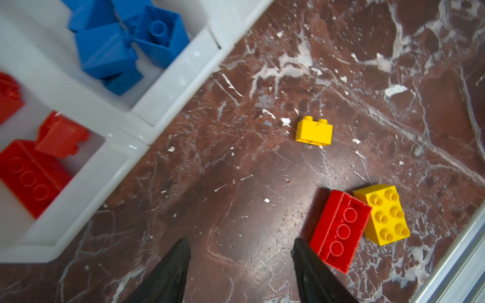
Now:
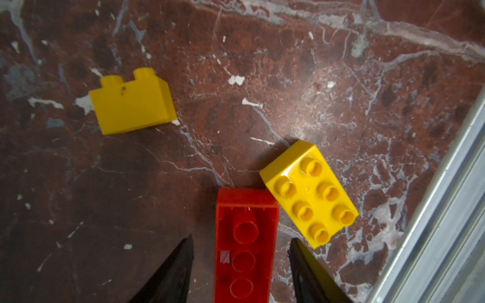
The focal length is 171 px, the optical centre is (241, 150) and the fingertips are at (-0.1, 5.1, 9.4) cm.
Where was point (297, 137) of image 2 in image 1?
[378, 182]
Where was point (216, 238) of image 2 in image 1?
[333, 210]
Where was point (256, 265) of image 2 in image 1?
[348, 238]
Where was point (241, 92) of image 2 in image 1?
[357, 147]
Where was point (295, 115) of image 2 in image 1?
[380, 170]
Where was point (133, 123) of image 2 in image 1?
[314, 139]
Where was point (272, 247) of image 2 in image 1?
[361, 230]
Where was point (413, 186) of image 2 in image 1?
[439, 244]
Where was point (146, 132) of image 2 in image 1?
[305, 145]
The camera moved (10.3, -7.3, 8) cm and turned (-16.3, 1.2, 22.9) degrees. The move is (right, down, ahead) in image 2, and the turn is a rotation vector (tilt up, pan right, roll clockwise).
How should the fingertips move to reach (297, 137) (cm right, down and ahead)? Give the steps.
Match in image 1: (378, 182)
Lens distortion: small
Corrected for the turn = (378, 182) rotated by (16.3, -1.2, -22.9) degrees = (369, 78)
Shift in x = 369 - 297 = 72 px
Pixels from centre = 369 - 241 = 128 px
Depth = (focal length * move right - pixels from centre * move ahead) / shift = (171 * 10.3 - 128 * 8) / 72 = (1761.3 - 1024) / 72 = 737.3 / 72 = 10.2 cm
Right of the camera = (x - centre x) * depth / focal length = (297 - 241) * 10.2 / 171 = 3.3 cm
Down from the camera = (y - centre y) * depth / focal length = (137 - 150) * 10.2 / 171 = -0.8 cm
Offset = (right, down, depth) - fingertips = (3.3, -0.8, 10.2) - (-0.1, 5.1, 9.4) = (3.4, -5.9, 0.8) cm
Would the fingertips close on that exact spot? no
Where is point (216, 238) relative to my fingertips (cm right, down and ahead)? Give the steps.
Match in image 1: (333, 210)
Lens distortion: small
Corrected for the turn = (333, 210) rotated by (16.3, -1.2, -22.9) degrees = (332, 122)
Shift in x = 332 - 216 = 116 px
Pixels from centre = 332 - 241 = 91 px
Depth = (focal length * move right - pixels from centre * move ahead) / shift = (171 * 10.3 - 91 * 8) / 116 = (1761.3 - 728) / 116 = 1033.3 / 116 = 8.9 cm
Right of the camera: about -1.3 cm
Down from the camera: about 4.3 cm
Offset = (right, down, depth) - fingertips = (-1.3, 4.3, 8.9) - (-0.1, 5.1, 9.4) = (-1.2, -0.8, -0.5) cm
Would the fingertips close on that exact spot? yes
